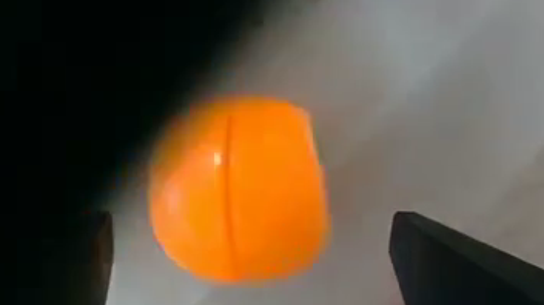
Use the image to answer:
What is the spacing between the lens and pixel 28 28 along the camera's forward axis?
0.16 metres

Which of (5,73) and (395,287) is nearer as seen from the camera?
(5,73)

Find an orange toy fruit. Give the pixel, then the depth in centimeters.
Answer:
[238,191], 12.1 centimeters

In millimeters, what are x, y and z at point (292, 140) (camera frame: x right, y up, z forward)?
(5, 3, 128)

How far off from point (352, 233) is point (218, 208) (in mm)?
73

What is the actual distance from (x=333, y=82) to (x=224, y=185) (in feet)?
0.23

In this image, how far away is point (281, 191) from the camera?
0.12 metres

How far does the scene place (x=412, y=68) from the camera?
0.18 metres

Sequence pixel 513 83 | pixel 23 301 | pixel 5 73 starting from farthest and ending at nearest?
pixel 513 83
pixel 5 73
pixel 23 301

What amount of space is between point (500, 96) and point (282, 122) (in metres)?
0.09

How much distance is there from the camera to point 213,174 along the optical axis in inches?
4.78

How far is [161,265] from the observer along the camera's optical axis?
173 millimetres

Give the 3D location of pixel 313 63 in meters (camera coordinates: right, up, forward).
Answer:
(0.014, 0.030, 0.171)

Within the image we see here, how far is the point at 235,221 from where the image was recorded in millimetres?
123

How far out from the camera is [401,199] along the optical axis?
0.18 metres

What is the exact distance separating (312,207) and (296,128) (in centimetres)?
2.0

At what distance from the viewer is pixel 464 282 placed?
0.282 feet

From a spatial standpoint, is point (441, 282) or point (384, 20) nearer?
point (441, 282)
